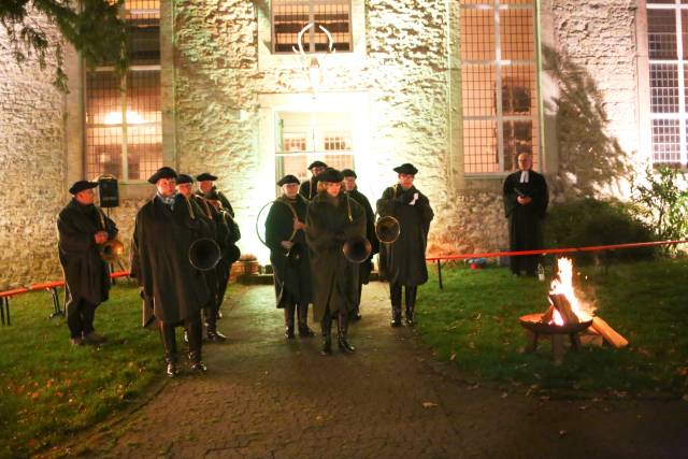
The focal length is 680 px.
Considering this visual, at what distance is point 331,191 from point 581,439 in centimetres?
341

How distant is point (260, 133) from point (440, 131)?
3405mm

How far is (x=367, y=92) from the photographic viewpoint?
41.7 ft

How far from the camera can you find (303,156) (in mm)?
14133

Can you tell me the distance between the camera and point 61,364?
21.7 ft

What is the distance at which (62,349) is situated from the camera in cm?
725

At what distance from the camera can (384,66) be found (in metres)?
12.7

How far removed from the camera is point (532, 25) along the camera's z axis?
1338 cm

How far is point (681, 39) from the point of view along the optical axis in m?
13.8

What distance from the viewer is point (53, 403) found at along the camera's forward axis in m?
5.44

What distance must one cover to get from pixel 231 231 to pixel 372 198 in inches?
191

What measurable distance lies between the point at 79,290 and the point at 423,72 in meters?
7.91

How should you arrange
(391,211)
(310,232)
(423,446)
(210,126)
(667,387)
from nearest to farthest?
1. (423,446)
2. (667,387)
3. (310,232)
4. (391,211)
5. (210,126)

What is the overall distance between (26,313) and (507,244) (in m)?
8.49

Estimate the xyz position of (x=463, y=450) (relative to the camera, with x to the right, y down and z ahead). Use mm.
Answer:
(745, 1376, 4199)

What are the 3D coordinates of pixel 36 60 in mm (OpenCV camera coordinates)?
(-5862, -3213, 12867)

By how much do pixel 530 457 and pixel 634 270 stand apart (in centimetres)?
776

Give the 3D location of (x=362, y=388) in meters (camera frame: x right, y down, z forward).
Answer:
(0.15, 1.30, 5.53)

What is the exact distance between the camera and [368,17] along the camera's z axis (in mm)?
12734

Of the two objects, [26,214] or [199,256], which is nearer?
[199,256]

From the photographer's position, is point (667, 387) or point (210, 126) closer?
point (667, 387)

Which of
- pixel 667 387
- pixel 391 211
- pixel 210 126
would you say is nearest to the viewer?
pixel 667 387

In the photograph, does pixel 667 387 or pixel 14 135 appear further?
pixel 14 135
